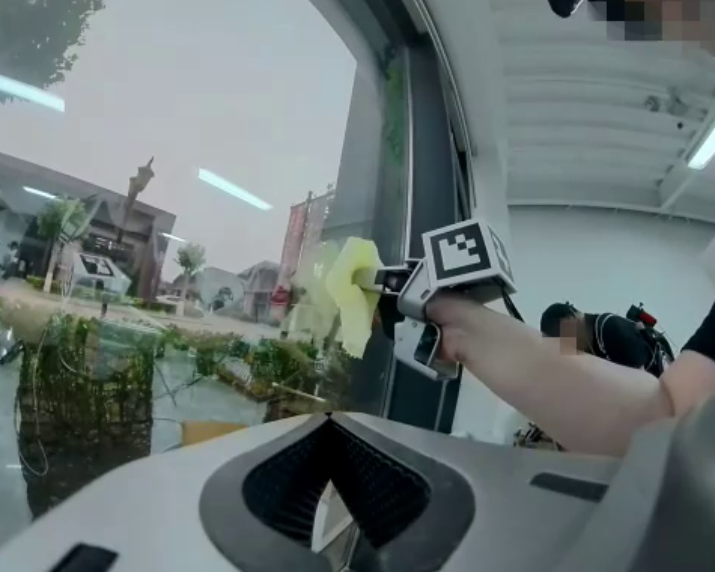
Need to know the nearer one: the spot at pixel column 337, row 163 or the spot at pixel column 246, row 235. the spot at pixel column 246, row 235
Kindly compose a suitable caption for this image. A hand-held gripper works at a large window overlooking greenery and buildings.
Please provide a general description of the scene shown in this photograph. A person's arm extends toward a large window, with a gripper device bearing a black-and-white square marker holding a yellow cloth against the glass. Greenery, buildings and a pale sky are visible through the window, along with reflections of ceiling lights. On the right is a white-walled interior where another person in dark clothing can be seen.
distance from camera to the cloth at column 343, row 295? around 31.4 cm
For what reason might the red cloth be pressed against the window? The cloth is in fact yellow, and it may be there to wipe the glass.
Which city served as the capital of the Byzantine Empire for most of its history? Constantinople served as the capital of the Byzantine Empire for most of its history.
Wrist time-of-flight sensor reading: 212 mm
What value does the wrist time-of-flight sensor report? The wrist time-of-flight sensor reports 212 mm.
